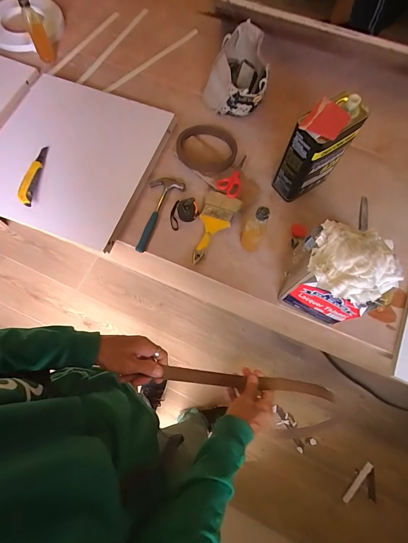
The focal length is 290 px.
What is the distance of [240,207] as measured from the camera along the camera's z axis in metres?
0.849

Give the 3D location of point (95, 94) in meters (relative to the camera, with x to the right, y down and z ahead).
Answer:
(-0.376, -0.613, 1.005)

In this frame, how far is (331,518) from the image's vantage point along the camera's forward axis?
1.144 m

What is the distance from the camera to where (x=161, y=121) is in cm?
103.5

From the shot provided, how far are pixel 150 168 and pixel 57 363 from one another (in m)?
0.689

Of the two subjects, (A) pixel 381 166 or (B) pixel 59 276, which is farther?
(B) pixel 59 276

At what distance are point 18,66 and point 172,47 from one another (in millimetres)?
584

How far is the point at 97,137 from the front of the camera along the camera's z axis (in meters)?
1.142

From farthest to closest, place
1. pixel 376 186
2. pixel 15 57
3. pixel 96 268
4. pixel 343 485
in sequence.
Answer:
pixel 96 268 → pixel 343 485 → pixel 15 57 → pixel 376 186

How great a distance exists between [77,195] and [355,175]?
1098mm

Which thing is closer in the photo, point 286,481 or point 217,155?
point 217,155

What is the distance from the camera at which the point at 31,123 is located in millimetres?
1058

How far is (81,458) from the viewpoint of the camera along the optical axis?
10.98 inches

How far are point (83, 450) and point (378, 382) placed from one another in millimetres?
1359

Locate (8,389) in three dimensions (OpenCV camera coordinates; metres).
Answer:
(-0.199, 0.120, 0.295)

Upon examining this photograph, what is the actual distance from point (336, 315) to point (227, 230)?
368mm

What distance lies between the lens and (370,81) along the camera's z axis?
1.026 meters

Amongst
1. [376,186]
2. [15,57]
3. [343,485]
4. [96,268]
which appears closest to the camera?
[376,186]

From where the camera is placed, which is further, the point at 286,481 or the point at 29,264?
the point at 29,264

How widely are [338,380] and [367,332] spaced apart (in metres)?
0.666

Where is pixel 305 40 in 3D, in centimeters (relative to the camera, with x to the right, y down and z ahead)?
(37.5, -85.3, 107.6)

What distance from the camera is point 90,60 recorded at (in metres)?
1.108

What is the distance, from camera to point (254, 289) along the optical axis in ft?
2.619
